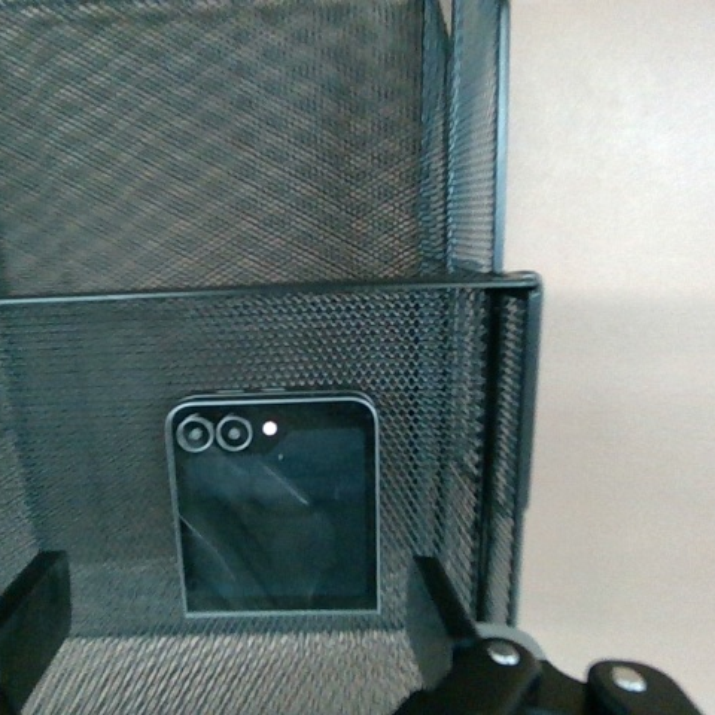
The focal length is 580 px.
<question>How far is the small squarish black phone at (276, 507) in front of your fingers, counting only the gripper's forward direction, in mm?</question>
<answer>44 mm or so.</answer>
